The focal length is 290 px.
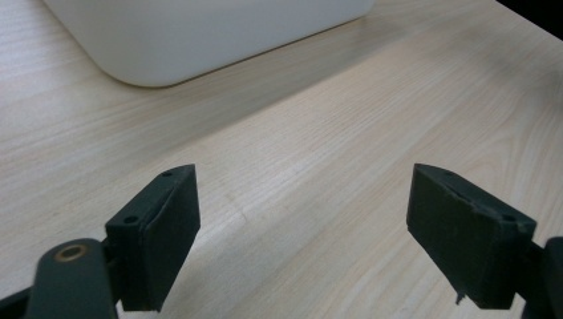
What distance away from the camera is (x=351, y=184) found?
0.168 meters

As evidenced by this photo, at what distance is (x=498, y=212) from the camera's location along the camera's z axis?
6.5 cm

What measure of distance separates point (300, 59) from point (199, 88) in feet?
0.280

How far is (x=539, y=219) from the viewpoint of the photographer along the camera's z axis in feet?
0.625

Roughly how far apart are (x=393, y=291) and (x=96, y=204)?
0.144 meters

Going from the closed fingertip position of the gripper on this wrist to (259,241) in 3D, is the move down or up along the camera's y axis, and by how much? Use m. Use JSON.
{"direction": "down", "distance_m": 0.031}

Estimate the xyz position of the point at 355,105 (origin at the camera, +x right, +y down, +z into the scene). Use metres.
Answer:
(0.053, -0.039, 0.208)

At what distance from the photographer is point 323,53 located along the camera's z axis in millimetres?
234

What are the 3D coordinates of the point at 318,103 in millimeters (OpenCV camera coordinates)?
(25, -39, 200)

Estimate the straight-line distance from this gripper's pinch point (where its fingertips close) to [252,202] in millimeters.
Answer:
43

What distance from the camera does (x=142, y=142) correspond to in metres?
0.148

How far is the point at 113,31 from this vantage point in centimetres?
13.1

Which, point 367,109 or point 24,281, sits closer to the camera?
point 24,281

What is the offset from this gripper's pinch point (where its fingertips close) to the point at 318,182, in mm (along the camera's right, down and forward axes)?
(11, 5, 49)

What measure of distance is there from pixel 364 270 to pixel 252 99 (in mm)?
119

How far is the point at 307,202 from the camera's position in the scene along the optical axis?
0.505 feet

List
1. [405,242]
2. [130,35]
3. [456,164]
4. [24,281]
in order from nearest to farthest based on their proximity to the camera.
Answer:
[24,281]
[130,35]
[405,242]
[456,164]

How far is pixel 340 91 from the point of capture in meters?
0.213

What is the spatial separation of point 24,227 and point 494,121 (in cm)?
31.9

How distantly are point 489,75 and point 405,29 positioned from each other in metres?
0.096

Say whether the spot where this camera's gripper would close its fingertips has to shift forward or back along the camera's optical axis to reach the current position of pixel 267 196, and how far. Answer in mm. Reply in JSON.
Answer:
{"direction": "forward", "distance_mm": 37}

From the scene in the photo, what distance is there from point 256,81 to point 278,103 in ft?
0.072

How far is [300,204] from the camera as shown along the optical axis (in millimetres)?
152

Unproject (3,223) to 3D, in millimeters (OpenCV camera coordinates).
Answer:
(-110, 25, 113)

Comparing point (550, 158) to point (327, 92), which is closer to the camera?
point (327, 92)

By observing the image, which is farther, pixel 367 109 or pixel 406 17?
pixel 406 17

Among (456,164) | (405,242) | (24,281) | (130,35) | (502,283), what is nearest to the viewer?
(502,283)
